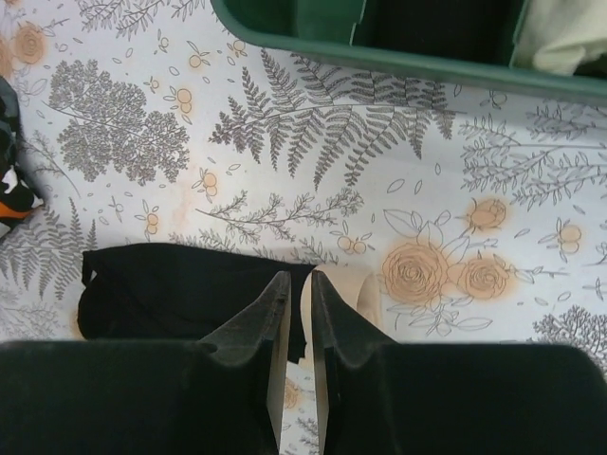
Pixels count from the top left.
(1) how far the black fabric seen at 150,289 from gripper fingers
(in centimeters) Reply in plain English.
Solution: I estimate 17.3 cm.
